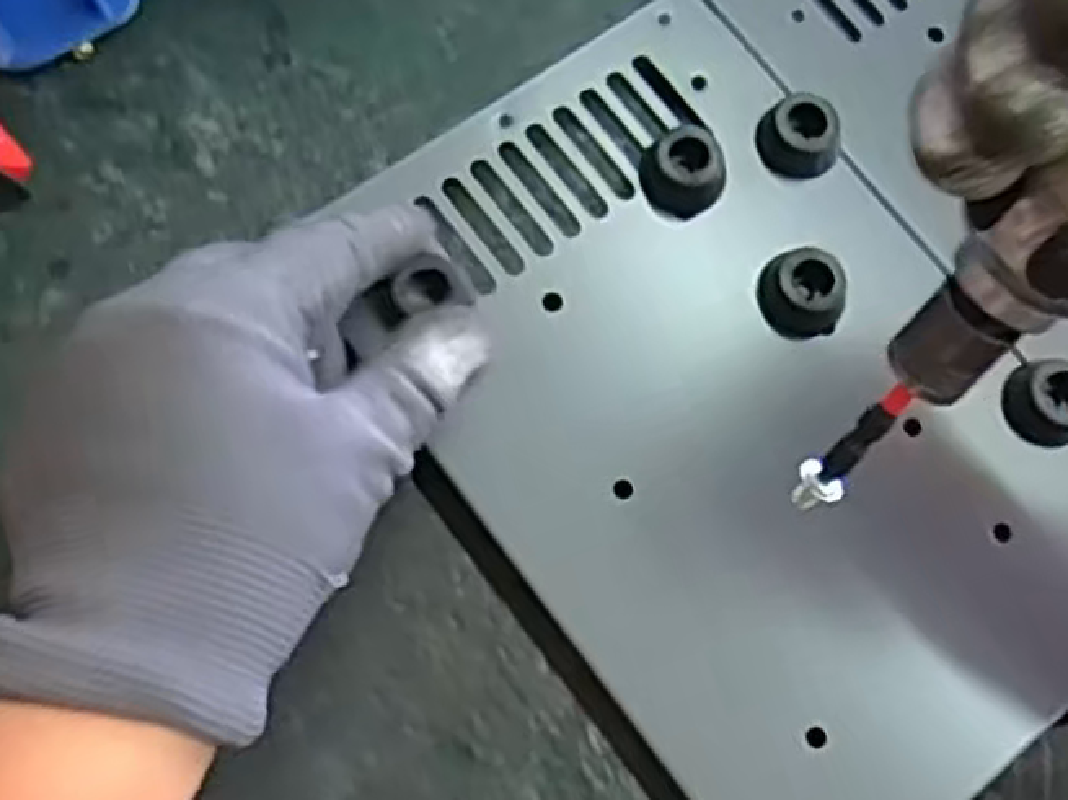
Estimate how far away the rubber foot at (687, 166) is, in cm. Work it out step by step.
Edges: (685, 125), (685, 219)
Physical size ≈ 2.7 cm
Size in the image = 219 - 125 = 94 px
Focal length ≈ 1240 px
Depth = focal length · physical size / size in the image = 1240 · 2.7 / 94 = 35.6 cm
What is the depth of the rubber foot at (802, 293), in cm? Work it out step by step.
Edges: (801, 247), (801, 339)
Physical size ≈ 2.6 cm
Size in the image = 339 - 247 = 92 px
Depth = focal length · physical size / size in the image = 1240 · 2.6 / 92 = 35.0 cm
